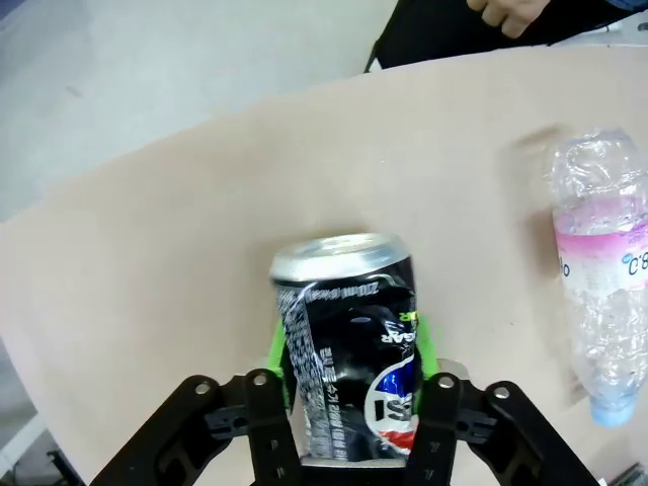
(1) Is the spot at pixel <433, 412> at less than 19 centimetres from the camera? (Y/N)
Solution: Y
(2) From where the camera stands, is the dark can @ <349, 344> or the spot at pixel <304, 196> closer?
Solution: dark can @ <349, 344>
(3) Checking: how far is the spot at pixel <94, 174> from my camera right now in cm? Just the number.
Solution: 14.7
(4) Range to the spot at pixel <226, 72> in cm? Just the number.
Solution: 89.7
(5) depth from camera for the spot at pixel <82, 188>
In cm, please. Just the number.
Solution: 14.7
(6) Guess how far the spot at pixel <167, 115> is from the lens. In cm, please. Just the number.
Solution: 90.8
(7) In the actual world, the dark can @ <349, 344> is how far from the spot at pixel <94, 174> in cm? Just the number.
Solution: 13.7
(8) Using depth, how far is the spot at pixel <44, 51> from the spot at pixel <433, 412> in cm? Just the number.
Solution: 142.9
